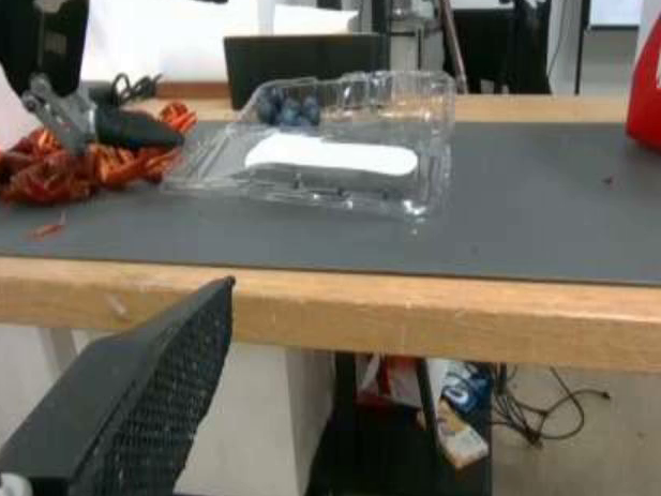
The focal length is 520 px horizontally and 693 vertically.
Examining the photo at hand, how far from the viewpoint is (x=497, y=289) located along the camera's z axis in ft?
0.829

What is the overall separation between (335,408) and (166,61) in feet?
2.336

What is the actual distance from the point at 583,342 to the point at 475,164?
0.816 feet

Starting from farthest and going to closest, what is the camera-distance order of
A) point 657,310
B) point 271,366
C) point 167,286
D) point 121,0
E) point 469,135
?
point 271,366 → point 121,0 → point 469,135 → point 167,286 → point 657,310

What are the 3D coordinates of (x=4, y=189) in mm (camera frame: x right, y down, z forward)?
(-246, -33, 436)

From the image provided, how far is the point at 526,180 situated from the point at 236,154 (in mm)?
229

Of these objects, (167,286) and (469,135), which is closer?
(167,286)

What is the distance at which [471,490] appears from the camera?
45.53 inches

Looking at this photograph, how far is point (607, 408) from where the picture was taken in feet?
4.639

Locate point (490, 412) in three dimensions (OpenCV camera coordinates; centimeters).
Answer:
(42.8, 33.3, 132.5)

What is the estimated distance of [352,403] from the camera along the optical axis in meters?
1.297

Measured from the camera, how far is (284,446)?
1.172 meters

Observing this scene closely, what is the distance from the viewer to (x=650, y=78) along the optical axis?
44.4 cm

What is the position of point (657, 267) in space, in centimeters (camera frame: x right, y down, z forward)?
(17.4, 0.8, 25.2)

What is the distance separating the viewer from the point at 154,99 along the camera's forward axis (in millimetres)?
954

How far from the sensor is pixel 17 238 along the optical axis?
36.7 cm

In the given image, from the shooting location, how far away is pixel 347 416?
51.27 inches

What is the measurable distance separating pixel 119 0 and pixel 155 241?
762mm

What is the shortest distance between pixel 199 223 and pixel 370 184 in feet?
0.384

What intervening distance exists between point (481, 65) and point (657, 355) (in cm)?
263.4

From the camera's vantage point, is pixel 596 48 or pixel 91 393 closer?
pixel 91 393

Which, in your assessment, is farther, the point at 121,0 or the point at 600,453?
the point at 600,453

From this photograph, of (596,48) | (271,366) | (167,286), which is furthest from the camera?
(596,48)
